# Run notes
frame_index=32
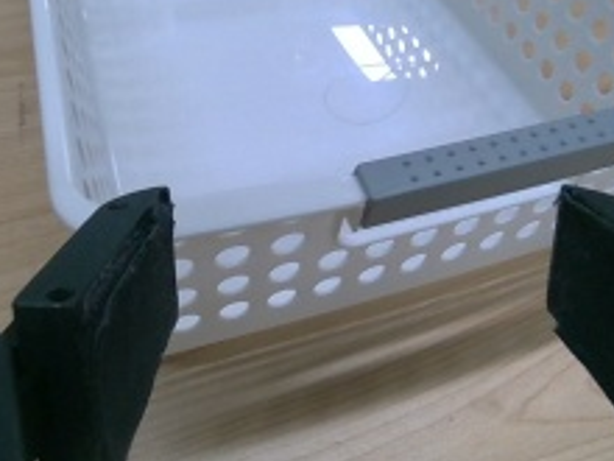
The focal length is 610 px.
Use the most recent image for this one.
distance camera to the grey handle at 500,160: 141 mm
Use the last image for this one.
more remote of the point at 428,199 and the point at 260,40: the point at 260,40
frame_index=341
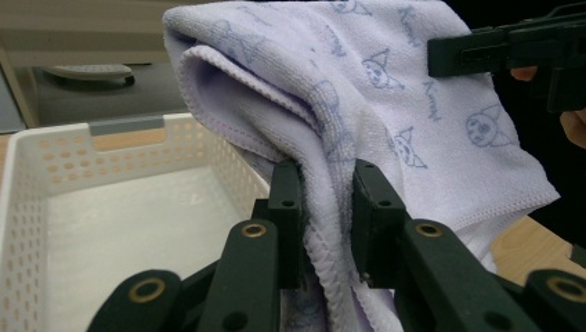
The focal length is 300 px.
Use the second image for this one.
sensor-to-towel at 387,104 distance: 182 mm
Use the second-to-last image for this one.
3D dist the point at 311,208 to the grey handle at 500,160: 47 mm
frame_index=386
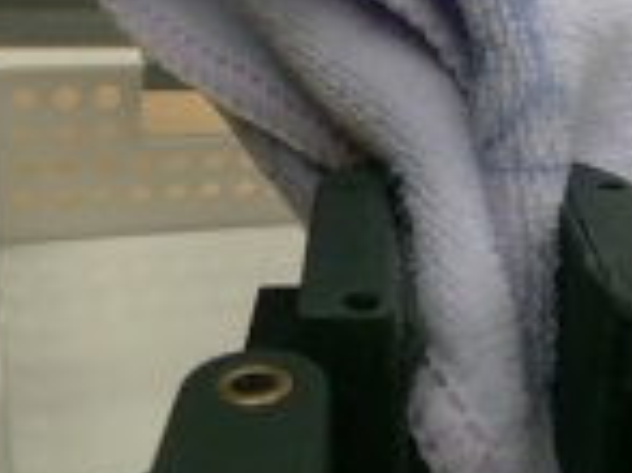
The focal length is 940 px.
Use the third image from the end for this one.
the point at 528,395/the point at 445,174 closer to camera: the point at 445,174
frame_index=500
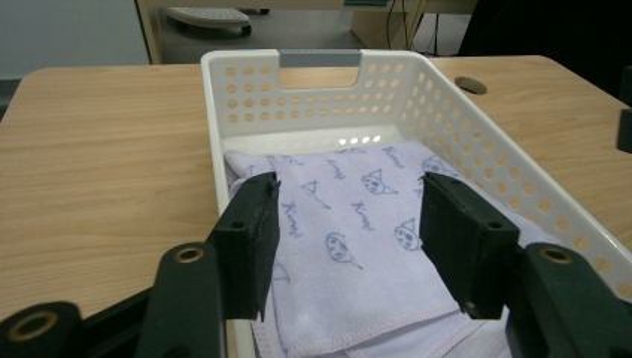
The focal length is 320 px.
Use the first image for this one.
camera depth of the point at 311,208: 132 mm
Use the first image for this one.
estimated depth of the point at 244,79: 280 mm
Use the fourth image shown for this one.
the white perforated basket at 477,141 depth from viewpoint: 261 mm
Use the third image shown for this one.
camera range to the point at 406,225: 96 mm
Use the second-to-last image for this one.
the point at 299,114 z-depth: 109 mm
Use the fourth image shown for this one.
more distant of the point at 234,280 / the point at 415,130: the point at 415,130
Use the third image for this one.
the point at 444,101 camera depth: 96 mm
